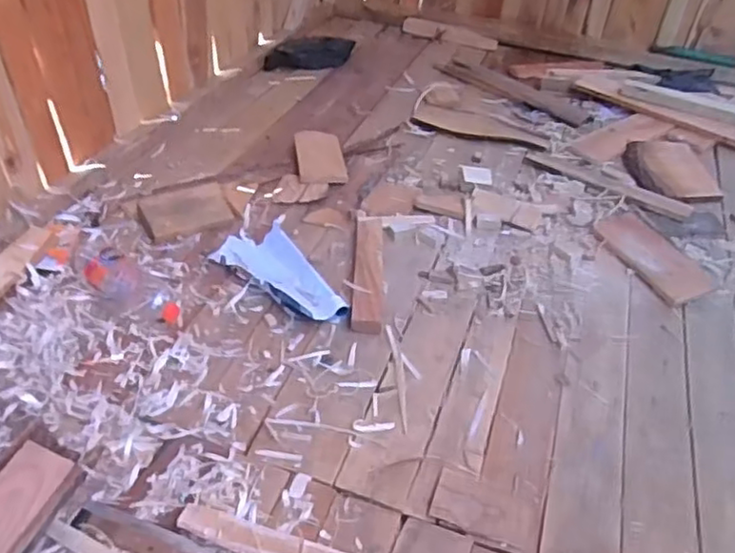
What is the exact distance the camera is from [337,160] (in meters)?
1.35

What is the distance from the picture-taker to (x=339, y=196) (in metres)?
1.31

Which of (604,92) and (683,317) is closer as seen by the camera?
(683,317)

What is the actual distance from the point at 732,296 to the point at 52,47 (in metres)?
1.27

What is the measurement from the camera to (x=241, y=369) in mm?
953

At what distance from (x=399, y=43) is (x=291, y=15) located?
0.34 metres

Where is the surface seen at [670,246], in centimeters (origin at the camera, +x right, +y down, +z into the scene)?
(56.7, -5.6, 125.0)

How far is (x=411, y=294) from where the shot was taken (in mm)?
1120

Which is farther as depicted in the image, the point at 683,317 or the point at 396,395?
the point at 683,317

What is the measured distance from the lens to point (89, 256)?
1.03 m

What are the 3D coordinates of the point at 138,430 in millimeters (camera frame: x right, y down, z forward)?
(-292, 196, 854)

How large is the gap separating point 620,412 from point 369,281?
16.81 inches

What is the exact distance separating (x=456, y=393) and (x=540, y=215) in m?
0.50

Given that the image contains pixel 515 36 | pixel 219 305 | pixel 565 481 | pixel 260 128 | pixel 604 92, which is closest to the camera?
pixel 565 481

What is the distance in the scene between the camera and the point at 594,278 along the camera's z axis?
46.65 inches

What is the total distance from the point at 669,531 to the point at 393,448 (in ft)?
1.15

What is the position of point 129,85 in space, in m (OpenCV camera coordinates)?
(-0.495, -0.398, 1.394)

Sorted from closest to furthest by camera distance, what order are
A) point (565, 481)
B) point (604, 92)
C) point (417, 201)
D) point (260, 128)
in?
point (565, 481)
point (417, 201)
point (260, 128)
point (604, 92)

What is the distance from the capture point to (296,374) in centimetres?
95.8

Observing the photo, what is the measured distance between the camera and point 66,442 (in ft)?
2.71

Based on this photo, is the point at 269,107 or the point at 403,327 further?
the point at 269,107

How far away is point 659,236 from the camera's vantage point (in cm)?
127.0

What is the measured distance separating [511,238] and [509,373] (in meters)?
0.34
